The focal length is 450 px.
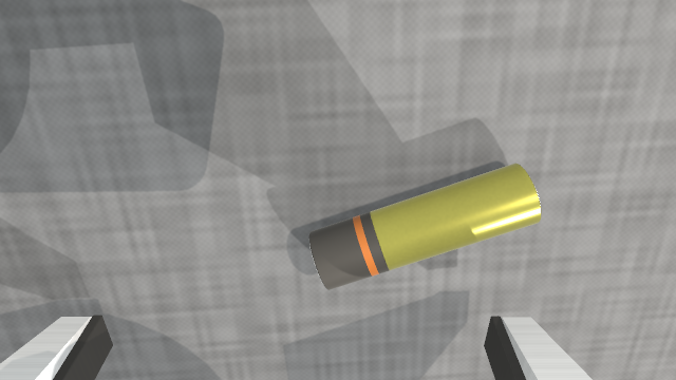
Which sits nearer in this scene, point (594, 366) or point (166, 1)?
point (166, 1)

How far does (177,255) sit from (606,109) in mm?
107

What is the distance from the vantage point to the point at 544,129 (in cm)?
10.3

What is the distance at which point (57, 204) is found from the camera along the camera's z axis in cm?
10.4

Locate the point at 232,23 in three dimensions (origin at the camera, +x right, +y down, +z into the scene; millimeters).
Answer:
(-21, -33, 90)

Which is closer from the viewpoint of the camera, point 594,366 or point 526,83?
point 526,83

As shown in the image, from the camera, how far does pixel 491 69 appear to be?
9.6 centimetres

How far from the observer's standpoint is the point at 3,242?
0.11 meters

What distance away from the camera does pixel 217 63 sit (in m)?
0.09

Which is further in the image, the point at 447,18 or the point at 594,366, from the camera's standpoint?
the point at 594,366

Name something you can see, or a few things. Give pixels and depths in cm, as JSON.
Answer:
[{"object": "battery", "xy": [425, 226], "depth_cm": 9.6}]

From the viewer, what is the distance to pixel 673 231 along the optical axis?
11.7 cm

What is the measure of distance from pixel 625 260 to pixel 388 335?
6.7 cm

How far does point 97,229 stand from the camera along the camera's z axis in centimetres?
10.7

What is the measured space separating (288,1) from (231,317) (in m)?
0.08

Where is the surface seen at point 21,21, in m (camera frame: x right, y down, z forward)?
(-0.061, -0.033, 0.087)

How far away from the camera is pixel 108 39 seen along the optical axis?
0.09 m

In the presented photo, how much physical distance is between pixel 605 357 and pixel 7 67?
0.17 metres
